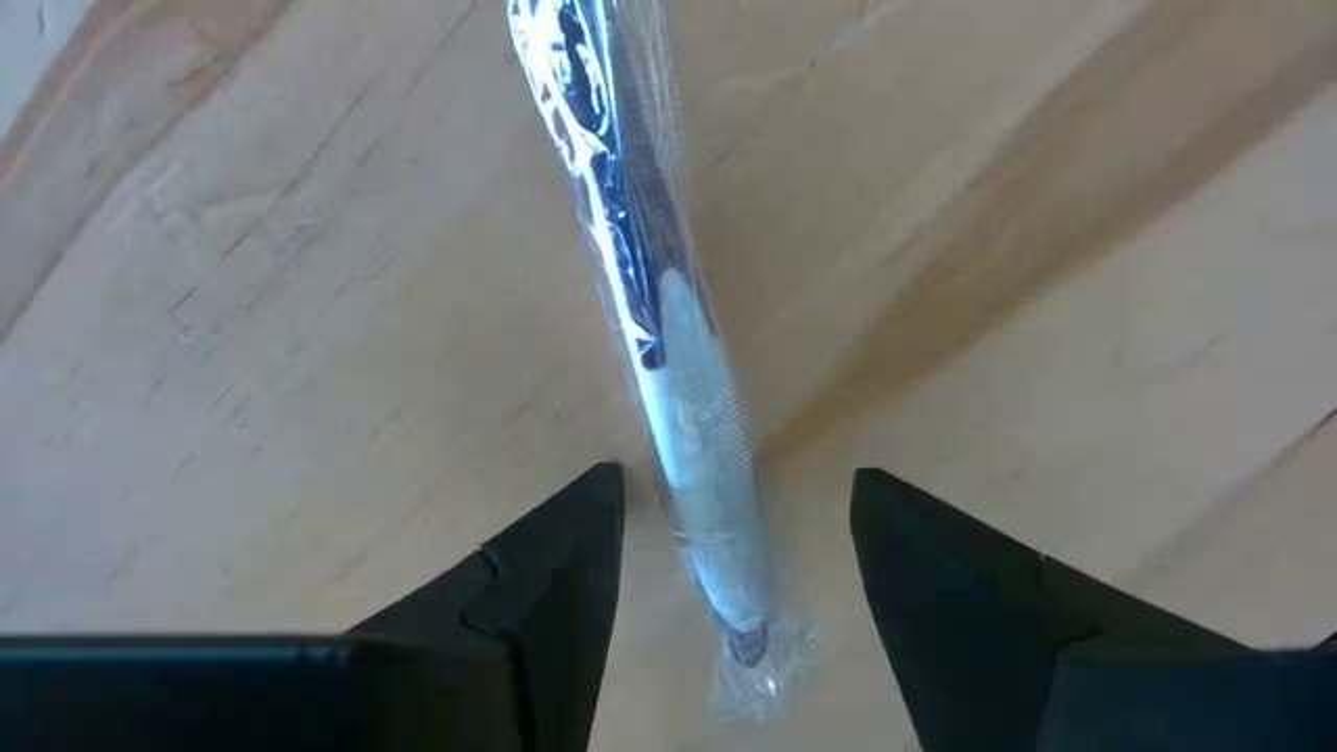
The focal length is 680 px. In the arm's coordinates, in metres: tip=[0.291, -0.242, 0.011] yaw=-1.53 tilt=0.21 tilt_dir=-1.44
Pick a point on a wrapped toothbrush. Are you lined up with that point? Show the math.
Wrapped toothbrush: pixel (667, 358)
Where the gripper would land: (727, 485)
Offset right in the image ≈ -0.010 m
Offset up in the image ≈ 0.024 m
Image right, in the arm's axes = (cos(yaw), sin(yaw)) = (cos(-1.53), sin(-1.53)) = (0.041, -0.999)
Image up, in the arm's axes = (-sin(yaw), cos(yaw)) = (0.999, 0.041)
Move = offset right * image right + offset up * image up = -0.010 * (0.041, -0.999) + 0.024 * (0.999, 0.041) = (0.024, 0.011) m
Target = tip + move = (0.291, -0.242) + (0.024, 0.011) = (0.315, -0.231) m
Length of the move = sqrt(0.024^2 + 0.011^2) = 0.026 m
Lined up (within 0.02 m)? 0.026 >= 0.02, so no
